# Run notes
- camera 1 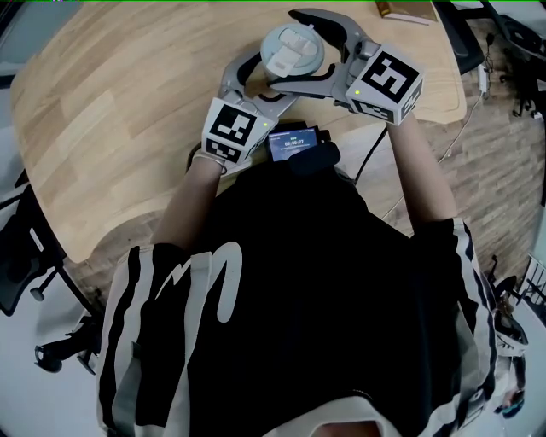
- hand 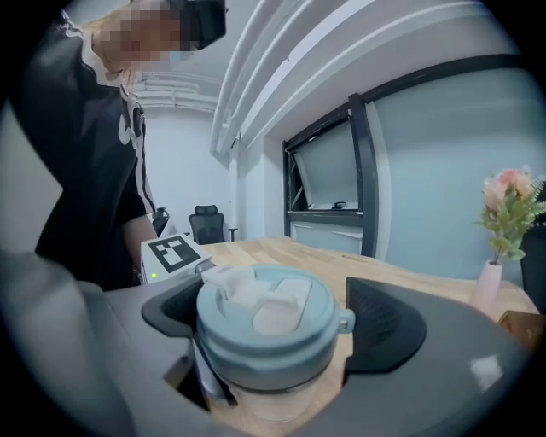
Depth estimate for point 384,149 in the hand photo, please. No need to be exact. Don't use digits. Two feet.
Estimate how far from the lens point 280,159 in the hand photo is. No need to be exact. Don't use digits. Five feet.
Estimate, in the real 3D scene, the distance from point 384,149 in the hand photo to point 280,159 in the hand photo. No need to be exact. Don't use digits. Three feet.
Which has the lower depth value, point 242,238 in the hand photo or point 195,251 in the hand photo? Point 195,251 in the hand photo.
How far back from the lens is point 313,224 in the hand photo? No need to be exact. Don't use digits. Four feet.
